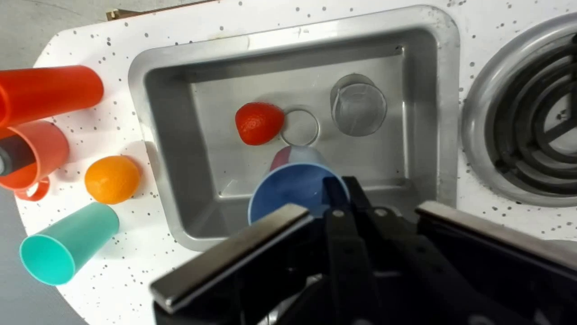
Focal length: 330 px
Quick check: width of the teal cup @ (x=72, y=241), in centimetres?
approx. 4.4cm
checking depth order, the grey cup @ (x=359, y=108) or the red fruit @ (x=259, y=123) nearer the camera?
the grey cup
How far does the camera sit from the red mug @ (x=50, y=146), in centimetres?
approx. 28.0cm
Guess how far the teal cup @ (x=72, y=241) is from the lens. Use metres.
approx. 0.270m
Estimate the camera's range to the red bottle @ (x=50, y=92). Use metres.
approx. 0.231m
